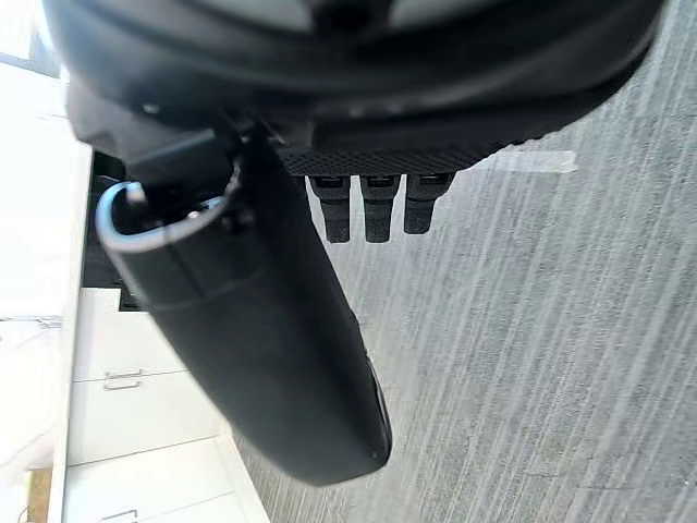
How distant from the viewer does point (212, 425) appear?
5.685 ft

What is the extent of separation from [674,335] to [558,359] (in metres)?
0.181

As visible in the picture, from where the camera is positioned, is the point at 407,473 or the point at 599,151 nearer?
the point at 599,151

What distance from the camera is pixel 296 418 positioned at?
0.209 ft

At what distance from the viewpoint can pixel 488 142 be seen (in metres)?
0.065

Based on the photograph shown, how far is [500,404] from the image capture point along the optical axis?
0.706 m

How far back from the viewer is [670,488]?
0.479 meters

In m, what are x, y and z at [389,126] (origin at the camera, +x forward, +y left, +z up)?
(0.056, -0.006, 0.024)

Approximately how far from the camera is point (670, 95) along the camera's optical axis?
20.41 inches

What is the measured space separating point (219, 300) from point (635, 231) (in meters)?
0.706

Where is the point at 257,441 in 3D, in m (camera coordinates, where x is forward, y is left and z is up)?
(0.066, 0.019, -0.035)

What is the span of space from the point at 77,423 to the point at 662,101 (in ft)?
6.819

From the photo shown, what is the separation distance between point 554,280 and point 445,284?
0.834 ft

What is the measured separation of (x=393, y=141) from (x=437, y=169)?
2.7cm

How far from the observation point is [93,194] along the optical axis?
121.6 cm

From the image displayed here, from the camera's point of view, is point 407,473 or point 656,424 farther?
point 407,473

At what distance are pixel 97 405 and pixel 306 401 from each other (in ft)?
5.915

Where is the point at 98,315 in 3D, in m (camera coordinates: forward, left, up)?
(1.325, 1.017, -0.200)

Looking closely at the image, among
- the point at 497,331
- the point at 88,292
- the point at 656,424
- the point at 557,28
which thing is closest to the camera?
the point at 557,28

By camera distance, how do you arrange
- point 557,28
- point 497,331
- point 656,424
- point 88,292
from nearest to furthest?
point 557,28 → point 656,424 → point 497,331 → point 88,292

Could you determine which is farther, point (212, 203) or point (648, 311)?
point (648, 311)

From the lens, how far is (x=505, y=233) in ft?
2.389

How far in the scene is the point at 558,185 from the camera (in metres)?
0.651
